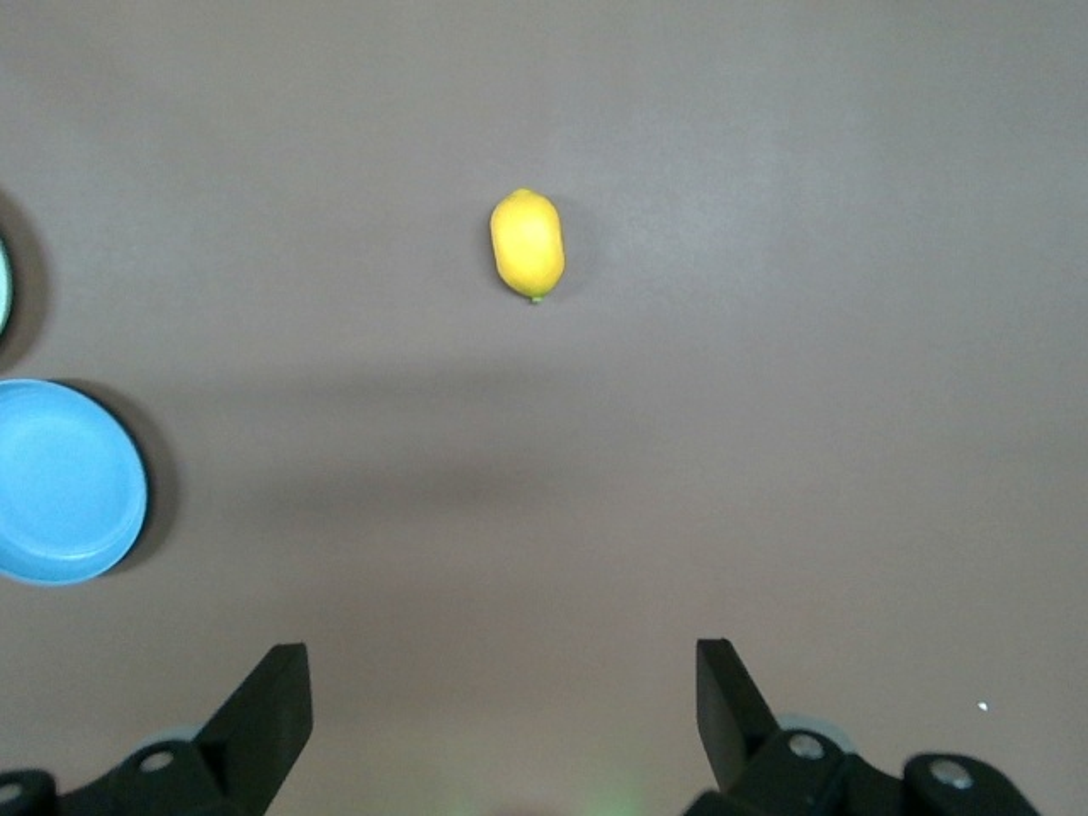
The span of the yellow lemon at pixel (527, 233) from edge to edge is 56 mm.
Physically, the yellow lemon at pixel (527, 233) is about 94 mm in length.
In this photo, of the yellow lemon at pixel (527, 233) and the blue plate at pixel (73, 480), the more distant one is the blue plate.
